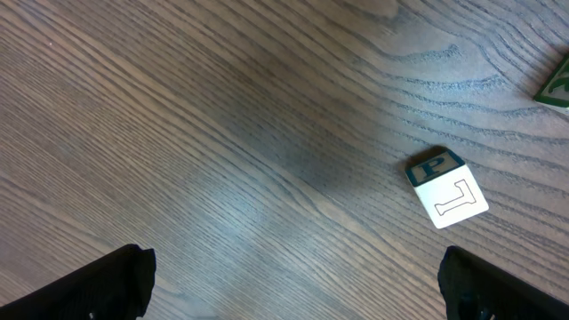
Prompt: Suppose a light puff of air blows the teal-green cube at (552, 96) slightly toward the camera's right. Do the teal-green cube at (552, 96) and the cream-white cube at (447, 189) end up further apart or closer together?
Response: further apart

Prompt: If your gaze crosses the photo side to side and lands on the teal-green cube at (552, 96) later than the cream-white cube at (447, 189), which edge is it heading toward, right or left?
Response: right

